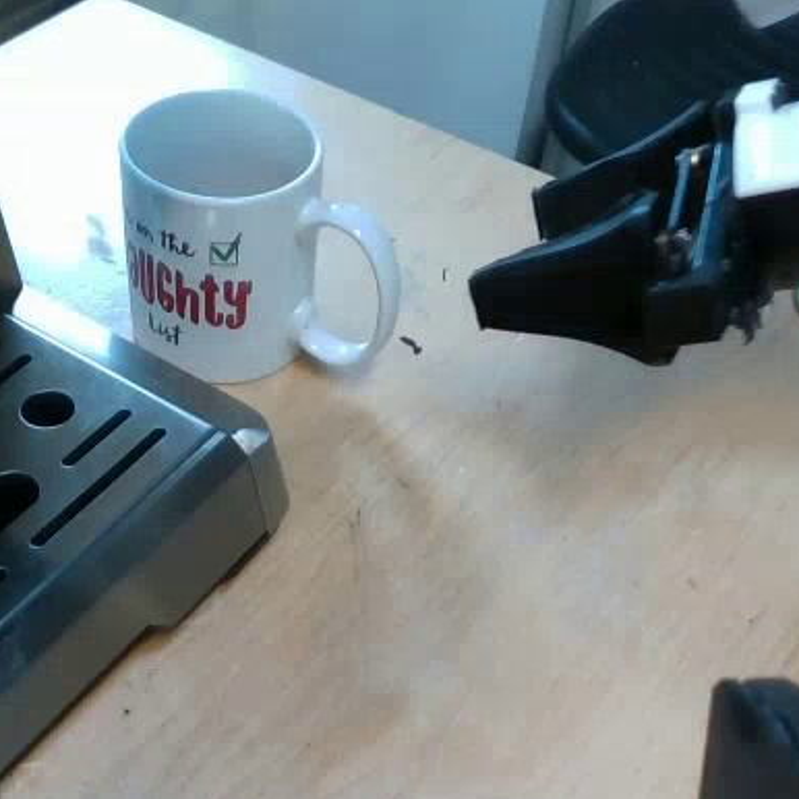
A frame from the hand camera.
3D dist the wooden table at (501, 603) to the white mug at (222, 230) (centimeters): 18
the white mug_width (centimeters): 10
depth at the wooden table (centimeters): 47
